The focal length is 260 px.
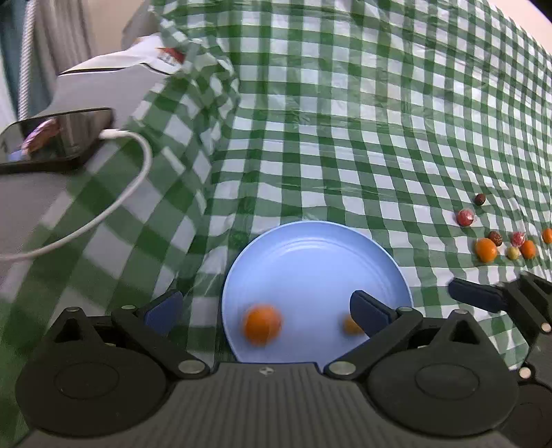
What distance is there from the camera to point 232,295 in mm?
240

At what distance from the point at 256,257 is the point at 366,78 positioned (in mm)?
426

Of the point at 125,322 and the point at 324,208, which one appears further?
the point at 324,208

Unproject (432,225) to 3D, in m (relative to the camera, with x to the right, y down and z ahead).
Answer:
(0.253, -0.005, 0.338)

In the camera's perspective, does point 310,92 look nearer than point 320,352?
No

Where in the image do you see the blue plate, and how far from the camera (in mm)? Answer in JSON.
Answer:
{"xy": [311, 248], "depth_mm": 291}

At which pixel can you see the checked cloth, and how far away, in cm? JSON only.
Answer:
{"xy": [345, 138], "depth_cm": 44.5}

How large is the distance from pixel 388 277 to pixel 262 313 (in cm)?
15.3

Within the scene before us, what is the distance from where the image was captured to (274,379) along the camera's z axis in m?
0.055

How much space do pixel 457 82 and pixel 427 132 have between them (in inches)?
6.71

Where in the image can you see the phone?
(52,138)

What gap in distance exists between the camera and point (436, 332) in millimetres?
76

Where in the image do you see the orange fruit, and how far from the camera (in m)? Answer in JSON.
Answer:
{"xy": [261, 324], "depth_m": 0.210}

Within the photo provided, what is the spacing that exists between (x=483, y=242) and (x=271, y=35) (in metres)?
0.522

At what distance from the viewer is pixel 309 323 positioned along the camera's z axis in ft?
0.797

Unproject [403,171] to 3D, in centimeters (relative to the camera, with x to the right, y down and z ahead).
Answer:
(24.4, -10.3, 40.7)

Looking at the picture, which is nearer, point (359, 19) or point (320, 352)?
point (320, 352)

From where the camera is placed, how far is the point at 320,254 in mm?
289

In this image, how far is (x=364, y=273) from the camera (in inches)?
10.88

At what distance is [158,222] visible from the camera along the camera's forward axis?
21.3 centimetres

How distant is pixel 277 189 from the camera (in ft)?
1.169
